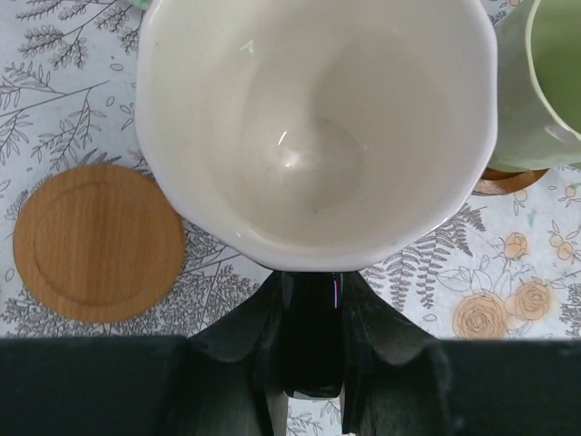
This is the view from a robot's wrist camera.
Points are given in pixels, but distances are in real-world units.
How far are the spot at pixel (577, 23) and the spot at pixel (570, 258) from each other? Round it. Roughly 15 centimetres.
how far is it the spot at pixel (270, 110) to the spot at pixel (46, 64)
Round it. Straight line: 17 centimetres.
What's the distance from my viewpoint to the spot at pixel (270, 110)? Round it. Its depth is about 14 centimetres.
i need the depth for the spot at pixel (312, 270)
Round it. 9 centimetres.
